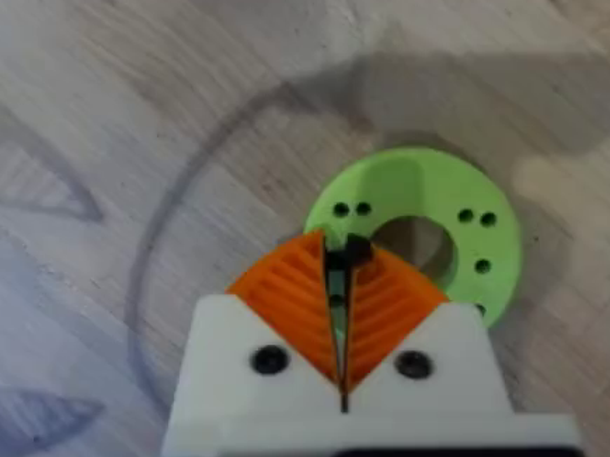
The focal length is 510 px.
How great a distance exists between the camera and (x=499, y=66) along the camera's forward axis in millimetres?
198

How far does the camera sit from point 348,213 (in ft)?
0.628

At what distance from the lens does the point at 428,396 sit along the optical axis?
0.126 metres

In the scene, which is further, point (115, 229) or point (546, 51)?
point (115, 229)

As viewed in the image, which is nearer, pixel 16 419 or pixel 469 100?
pixel 469 100

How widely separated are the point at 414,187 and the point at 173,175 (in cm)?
10.5

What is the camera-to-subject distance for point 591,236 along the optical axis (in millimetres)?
209

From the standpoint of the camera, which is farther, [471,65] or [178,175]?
[178,175]

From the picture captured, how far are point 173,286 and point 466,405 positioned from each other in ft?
0.507

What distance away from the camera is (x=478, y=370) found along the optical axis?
0.134 metres

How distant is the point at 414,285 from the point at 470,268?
0.033m

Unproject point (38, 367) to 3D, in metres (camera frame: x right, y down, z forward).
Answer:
(-0.131, 0.069, 0.260)

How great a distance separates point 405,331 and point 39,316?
0.186m

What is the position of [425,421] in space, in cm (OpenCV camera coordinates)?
(2.6, 4.1, 10.7)

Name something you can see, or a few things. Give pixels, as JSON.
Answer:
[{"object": "flat green plastic ring", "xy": [428, 243]}]

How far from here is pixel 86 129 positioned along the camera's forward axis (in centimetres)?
22.6

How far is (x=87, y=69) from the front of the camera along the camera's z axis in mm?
219

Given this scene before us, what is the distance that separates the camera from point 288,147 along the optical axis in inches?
8.52
